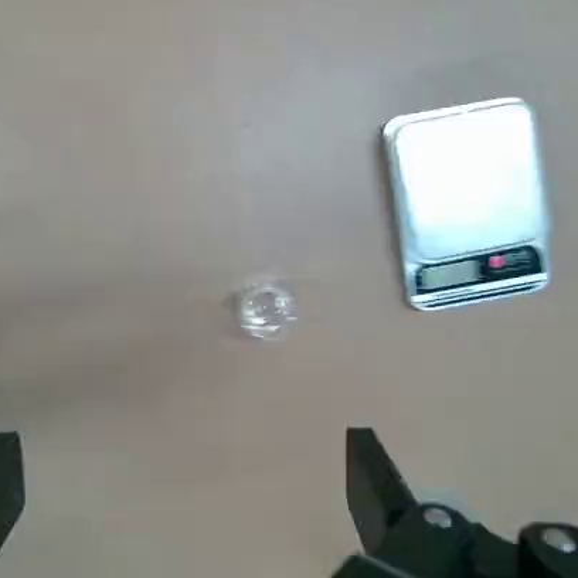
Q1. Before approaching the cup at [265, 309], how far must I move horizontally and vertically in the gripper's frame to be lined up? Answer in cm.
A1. Right 5.5 centimeters; down 6.8 centimeters

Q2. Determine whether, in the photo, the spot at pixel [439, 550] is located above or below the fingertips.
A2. Below

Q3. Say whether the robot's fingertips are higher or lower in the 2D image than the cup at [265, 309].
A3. Lower

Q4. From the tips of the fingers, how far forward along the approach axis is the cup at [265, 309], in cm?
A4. Roughly 42.4 centimeters

